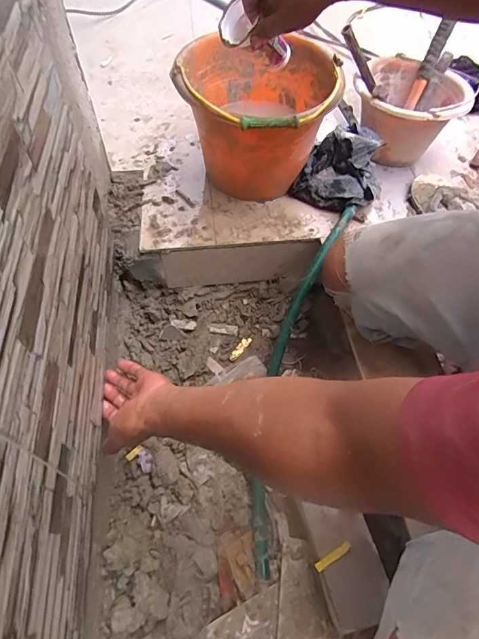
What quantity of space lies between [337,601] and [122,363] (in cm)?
39.5

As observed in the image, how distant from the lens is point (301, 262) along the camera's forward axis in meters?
0.742

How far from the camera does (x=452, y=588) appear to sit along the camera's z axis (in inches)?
12.92

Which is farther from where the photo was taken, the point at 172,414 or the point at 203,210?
the point at 203,210

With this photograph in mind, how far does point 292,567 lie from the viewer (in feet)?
1.804

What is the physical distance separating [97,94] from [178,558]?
929 mm

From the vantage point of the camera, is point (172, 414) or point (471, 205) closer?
point (172, 414)

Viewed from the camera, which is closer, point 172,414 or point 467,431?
point 467,431

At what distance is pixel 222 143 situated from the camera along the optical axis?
2.036ft

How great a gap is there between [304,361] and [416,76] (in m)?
0.738

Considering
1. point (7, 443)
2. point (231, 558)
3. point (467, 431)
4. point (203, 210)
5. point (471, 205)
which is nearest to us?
point (467, 431)

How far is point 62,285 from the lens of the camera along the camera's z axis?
427 millimetres

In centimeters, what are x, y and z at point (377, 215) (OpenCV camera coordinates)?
(30.3, -23.0, 87.3)

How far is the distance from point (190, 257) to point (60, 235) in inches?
11.17

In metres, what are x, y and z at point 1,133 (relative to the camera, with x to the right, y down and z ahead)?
(-0.188, -0.148, 0.319)

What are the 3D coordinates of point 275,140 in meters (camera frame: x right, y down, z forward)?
(0.055, -0.271, 0.600)

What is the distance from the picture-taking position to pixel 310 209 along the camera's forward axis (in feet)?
2.378

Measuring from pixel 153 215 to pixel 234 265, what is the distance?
0.167 meters

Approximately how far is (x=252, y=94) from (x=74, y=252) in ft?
1.676

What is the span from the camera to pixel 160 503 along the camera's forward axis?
0.582 m

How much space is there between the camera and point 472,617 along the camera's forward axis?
301 millimetres

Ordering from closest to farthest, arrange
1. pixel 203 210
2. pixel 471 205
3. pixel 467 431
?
pixel 467 431 → pixel 203 210 → pixel 471 205

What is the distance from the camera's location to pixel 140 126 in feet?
2.797
